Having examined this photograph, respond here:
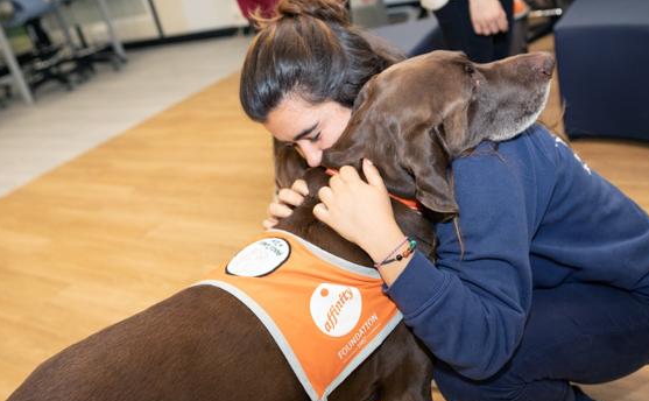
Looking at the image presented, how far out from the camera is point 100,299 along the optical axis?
8.98ft

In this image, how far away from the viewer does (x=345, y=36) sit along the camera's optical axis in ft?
4.90

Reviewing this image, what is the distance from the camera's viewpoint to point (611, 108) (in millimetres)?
2838

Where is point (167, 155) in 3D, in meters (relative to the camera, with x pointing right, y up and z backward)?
(-1.14, 0.33, -4.28)

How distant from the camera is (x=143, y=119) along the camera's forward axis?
5.30 meters

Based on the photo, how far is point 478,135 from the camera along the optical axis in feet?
3.97

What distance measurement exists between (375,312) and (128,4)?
27.7 feet

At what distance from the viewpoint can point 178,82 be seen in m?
6.25

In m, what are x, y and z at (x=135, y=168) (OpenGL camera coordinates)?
(-1.35, 0.23, -4.21)

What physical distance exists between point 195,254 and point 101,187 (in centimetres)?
151

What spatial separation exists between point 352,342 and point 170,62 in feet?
22.2

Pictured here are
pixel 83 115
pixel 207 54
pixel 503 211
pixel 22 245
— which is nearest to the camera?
pixel 503 211

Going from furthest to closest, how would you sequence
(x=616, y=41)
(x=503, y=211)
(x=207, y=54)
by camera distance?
(x=207, y=54) → (x=616, y=41) → (x=503, y=211)

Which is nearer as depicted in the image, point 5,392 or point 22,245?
point 5,392

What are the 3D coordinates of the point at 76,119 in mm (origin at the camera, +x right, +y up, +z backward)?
(-2451, 799, -5806)

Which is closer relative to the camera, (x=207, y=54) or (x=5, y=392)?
(x=5, y=392)

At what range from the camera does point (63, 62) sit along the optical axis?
292 inches

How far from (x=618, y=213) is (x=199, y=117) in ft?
13.3

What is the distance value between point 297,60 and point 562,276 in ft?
2.62

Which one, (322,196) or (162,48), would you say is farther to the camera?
(162,48)

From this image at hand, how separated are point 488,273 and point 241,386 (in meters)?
0.50

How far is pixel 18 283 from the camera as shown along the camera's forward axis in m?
3.05

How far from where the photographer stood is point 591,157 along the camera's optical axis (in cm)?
288
